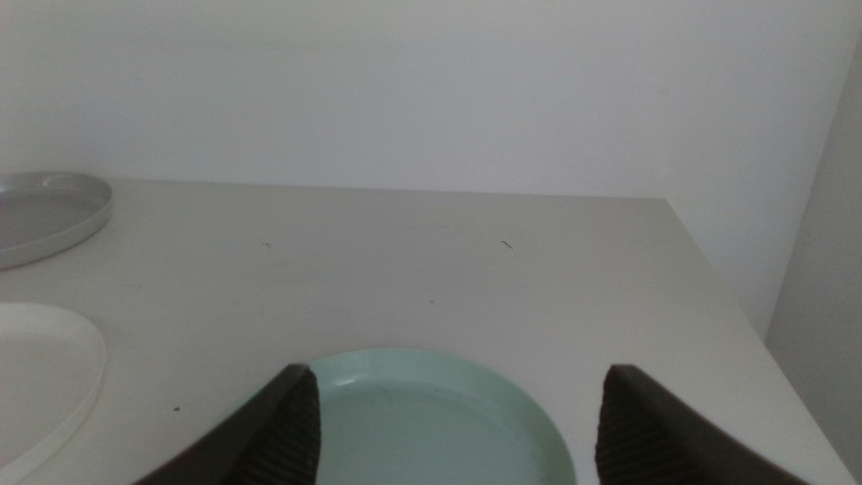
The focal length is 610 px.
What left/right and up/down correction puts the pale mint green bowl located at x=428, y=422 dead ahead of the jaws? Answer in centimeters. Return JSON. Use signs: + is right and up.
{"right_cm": -0.7, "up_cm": -14.0}
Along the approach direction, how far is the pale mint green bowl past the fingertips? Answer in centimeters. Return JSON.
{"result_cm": 18.7}
